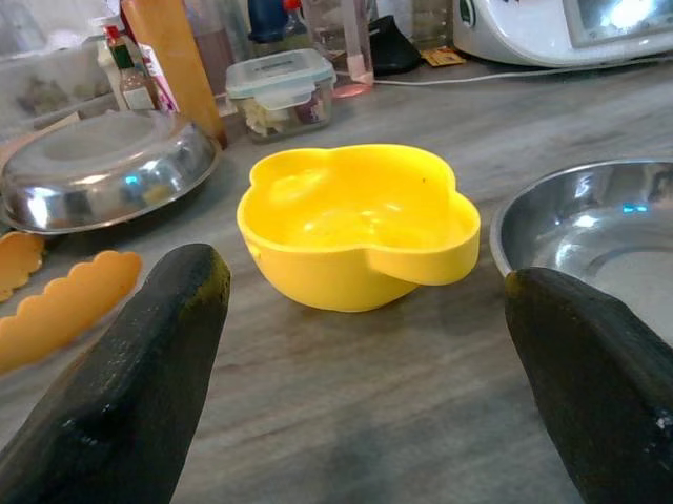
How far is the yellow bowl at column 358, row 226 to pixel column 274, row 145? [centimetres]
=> 22.7 cm
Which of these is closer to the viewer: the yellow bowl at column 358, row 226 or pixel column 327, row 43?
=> The yellow bowl at column 358, row 226
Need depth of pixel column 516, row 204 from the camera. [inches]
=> 8.5 in
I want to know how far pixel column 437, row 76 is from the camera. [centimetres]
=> 55.1 cm
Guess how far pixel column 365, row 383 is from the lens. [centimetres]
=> 18.1 cm
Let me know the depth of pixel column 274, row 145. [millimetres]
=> 444 mm
